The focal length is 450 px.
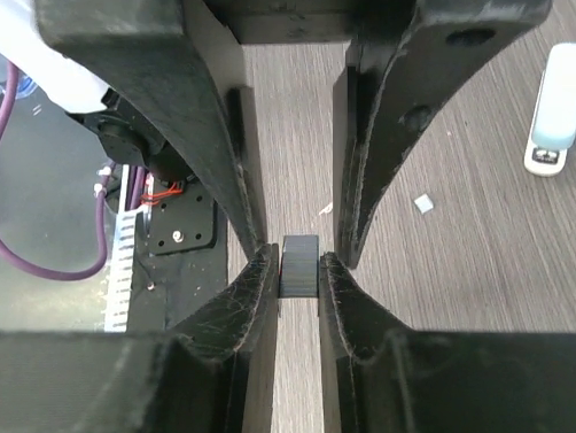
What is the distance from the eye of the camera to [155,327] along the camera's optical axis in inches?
16.34

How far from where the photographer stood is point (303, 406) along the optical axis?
1.147 feet

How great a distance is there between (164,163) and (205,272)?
0.108 metres

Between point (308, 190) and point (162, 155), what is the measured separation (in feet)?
0.445

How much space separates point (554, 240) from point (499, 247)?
0.130ft

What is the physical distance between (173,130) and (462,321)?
295 millimetres

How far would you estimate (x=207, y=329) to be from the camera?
81 millimetres

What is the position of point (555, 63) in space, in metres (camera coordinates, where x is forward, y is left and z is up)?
(0.337, -0.210, 0.119)

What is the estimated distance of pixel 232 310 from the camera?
91 millimetres

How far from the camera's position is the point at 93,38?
6.6cm

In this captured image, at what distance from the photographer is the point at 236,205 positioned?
0.426ft

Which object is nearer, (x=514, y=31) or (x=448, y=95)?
(x=514, y=31)

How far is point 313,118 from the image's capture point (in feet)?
1.458

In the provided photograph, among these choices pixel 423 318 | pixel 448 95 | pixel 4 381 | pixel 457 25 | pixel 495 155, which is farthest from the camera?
pixel 495 155

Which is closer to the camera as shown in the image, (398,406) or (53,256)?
(398,406)

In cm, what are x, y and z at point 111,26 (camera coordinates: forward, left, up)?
(6.4, 2.5, 2.7)

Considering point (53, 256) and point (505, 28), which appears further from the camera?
point (53, 256)

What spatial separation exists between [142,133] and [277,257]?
0.258 m

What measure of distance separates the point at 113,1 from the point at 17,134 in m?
0.625

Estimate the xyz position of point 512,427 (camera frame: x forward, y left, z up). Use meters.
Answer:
(0.030, -0.015, -0.014)

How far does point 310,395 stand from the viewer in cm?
35.1

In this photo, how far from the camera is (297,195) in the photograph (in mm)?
419

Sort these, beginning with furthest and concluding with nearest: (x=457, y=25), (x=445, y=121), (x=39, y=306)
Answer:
(x=39, y=306), (x=445, y=121), (x=457, y=25)
